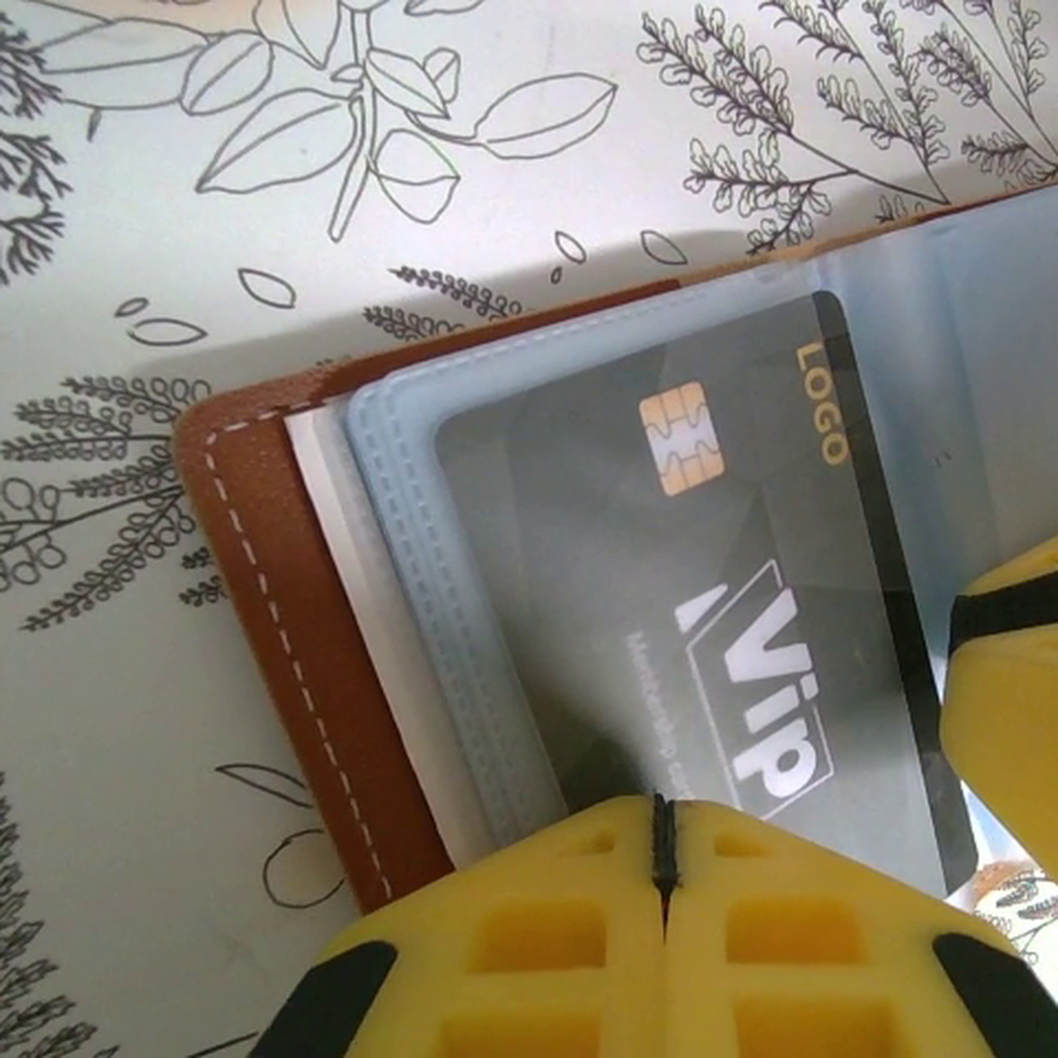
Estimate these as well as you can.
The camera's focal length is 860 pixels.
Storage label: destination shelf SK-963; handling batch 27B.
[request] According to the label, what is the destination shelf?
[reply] The destination shelf is SK-963.
[request] how big is the gold chip seen at (675,422) lengthwise
Report lengths in meters.
[reply] 0.011 metres
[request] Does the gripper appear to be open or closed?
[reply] The gripper appears to be open, with a gap between its yellow parts.
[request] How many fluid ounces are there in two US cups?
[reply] There are 16 US fluid ounces in two US cups.
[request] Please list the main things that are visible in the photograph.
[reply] Brown wallet, dark card, clear sleeves, yellow gripper parts, leaf-patterned surface
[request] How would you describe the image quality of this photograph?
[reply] Slightly soft and grainy, with uneven lighting
